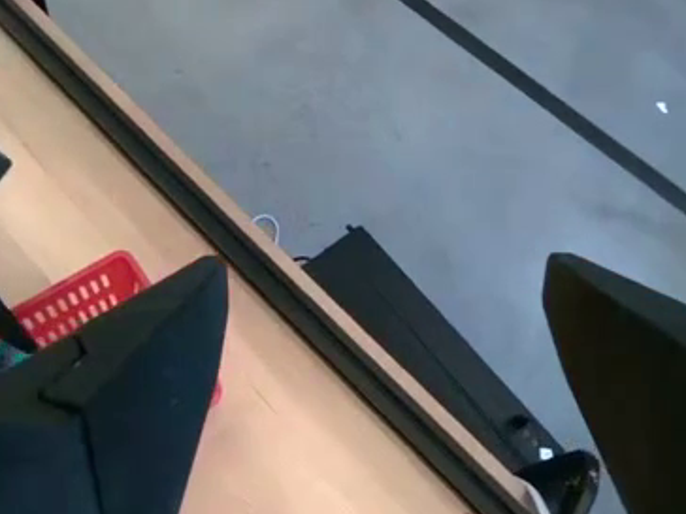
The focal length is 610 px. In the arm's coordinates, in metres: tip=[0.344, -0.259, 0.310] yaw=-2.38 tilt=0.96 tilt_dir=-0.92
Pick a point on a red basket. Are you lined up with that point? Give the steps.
Red basket: at (110, 281)
Spot straight below the gripper: (271, 496)
Gap right in the picture ≈ -0.113 m
Gap up in the picture ≈ 0.115 m
Picture right, in the arm's axes = (cos(yaw), sin(yaw)) = (cos(-2.38), sin(-2.38)) = (-0.724, -0.690)
Picture up, in the arm's axes = (-sin(yaw), cos(yaw)) = (0.690, -0.724)
Move = gap right × picture right + gap up × picture up = -0.113 × (-0.724, -0.690) + 0.115 × (0.690, -0.724) = (0.161, -0.005) m
New position = tip + move = (0.344, -0.259) + (0.161, -0.005) = (0.505, -0.264) m
Distance to move = √(0.161² + (-0.005)²) = 0.161 m
Lined up (within 0.02 m)? 0.161 ≥ 0.02, so no
